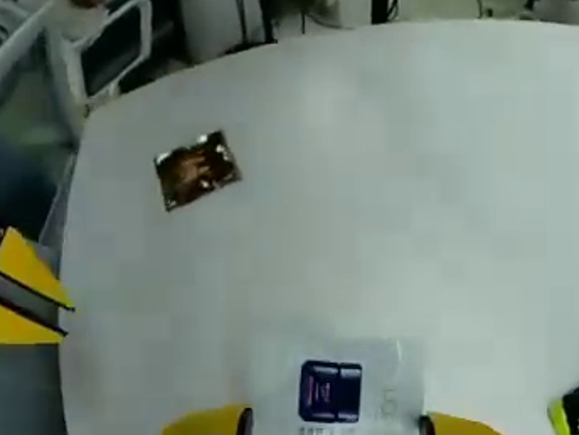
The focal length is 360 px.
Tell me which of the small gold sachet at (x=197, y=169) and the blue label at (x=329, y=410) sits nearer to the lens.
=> the blue label
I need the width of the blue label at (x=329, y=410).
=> 0.021 meters
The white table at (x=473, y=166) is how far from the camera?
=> 0.248 meters
